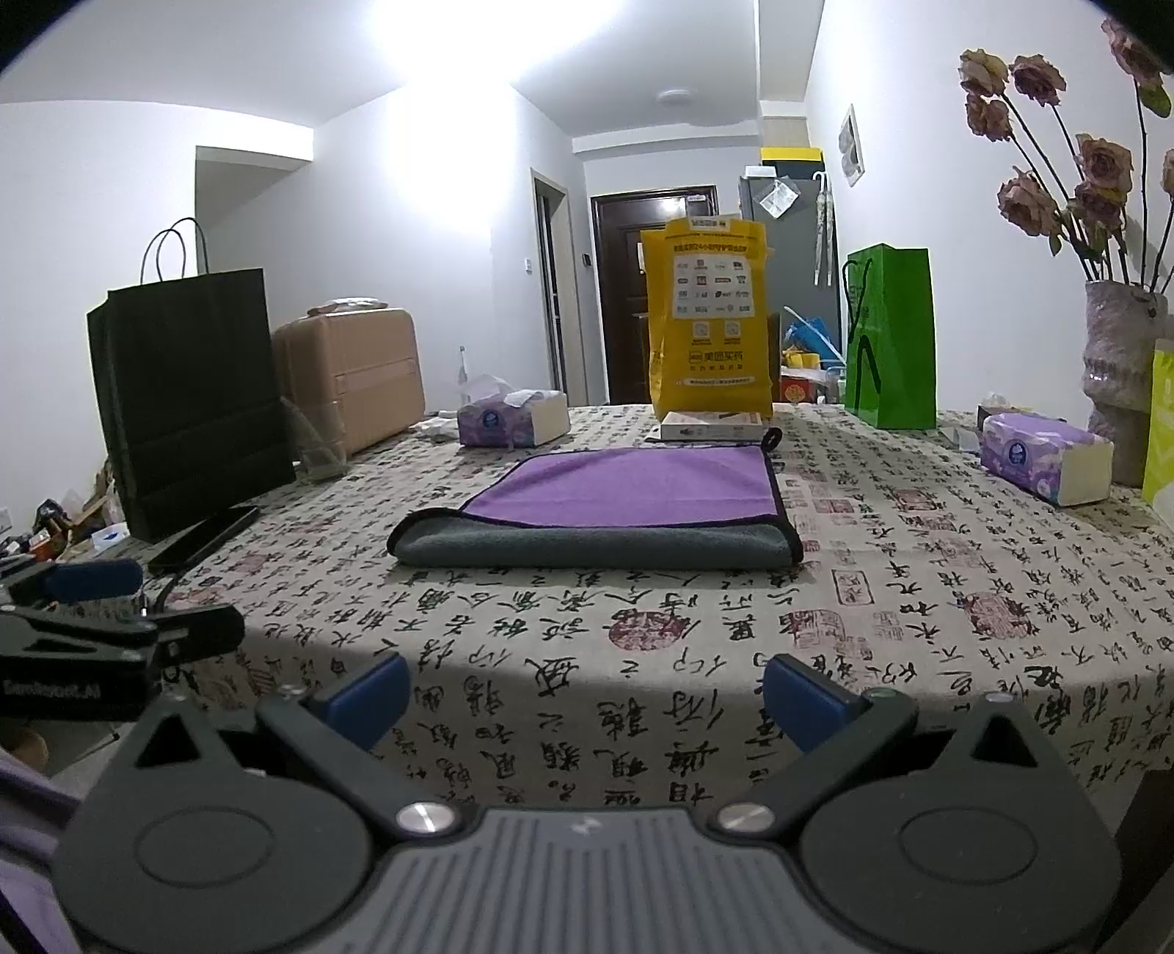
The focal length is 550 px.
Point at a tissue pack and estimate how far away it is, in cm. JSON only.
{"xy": [519, 419], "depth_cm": 72.5}
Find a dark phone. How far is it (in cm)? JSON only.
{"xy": [205, 538], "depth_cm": 49.0}
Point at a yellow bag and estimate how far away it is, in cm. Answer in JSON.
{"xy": [703, 266], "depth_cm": 69.6}
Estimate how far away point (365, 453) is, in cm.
83.9
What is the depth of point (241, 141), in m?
2.225
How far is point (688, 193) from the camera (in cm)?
423.4
